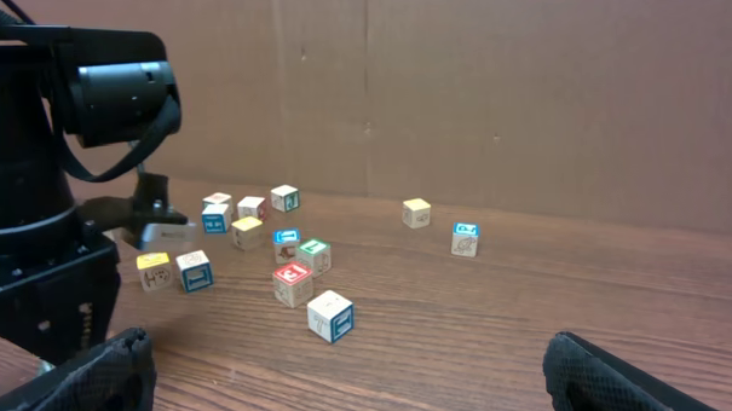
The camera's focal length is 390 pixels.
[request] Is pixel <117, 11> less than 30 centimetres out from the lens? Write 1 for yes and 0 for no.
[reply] 0
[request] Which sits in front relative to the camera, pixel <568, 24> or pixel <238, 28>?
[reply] Pixel <568, 24>.
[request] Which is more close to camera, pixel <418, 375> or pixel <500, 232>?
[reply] Pixel <418, 375>.
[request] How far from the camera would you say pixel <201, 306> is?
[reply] 39.9 centimetres.
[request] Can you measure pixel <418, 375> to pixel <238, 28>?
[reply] 56.1 centimetres.
